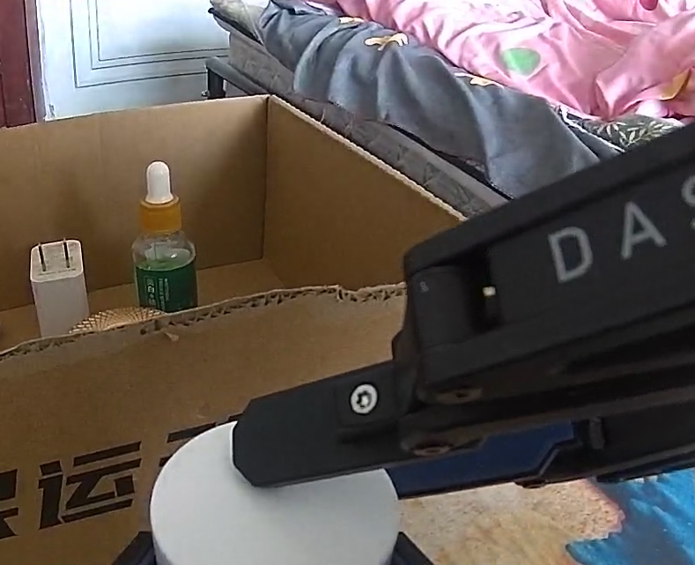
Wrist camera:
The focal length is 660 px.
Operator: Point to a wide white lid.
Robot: (275, 523)
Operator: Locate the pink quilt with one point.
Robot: (528, 31)
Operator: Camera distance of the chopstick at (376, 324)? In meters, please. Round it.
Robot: I can't tell, because I don't see any chopstick.
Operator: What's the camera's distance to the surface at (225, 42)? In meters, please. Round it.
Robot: Approximately 2.08 meters.
